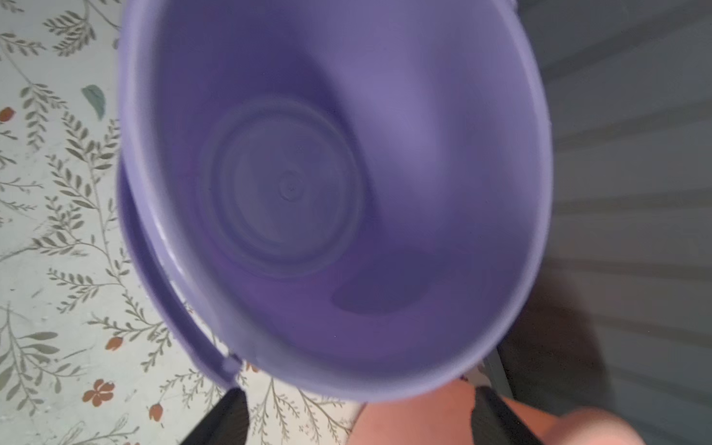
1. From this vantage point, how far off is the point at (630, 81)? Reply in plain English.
Approximately 22.4 cm.
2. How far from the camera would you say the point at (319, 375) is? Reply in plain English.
I'd say 11.5 cm.
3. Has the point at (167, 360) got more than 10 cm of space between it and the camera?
yes
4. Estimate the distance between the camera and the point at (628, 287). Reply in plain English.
About 28.3 cm.
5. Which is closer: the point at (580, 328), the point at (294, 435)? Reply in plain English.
The point at (294, 435) is nearer.
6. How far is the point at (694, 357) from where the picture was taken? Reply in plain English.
The camera is 26.4 cm from the point at (694, 357).
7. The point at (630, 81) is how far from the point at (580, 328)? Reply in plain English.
They're about 23.1 cm apart.
